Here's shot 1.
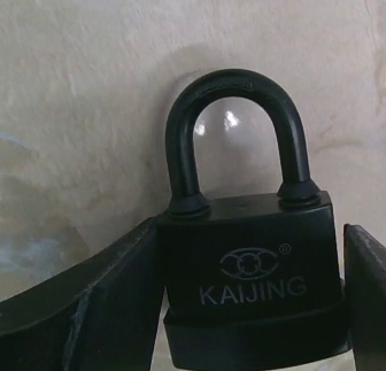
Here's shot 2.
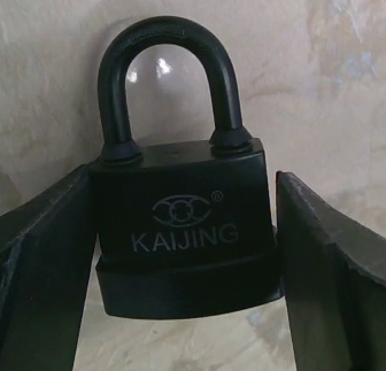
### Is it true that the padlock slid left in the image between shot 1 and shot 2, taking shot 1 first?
Yes

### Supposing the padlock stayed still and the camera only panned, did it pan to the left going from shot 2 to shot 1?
Yes

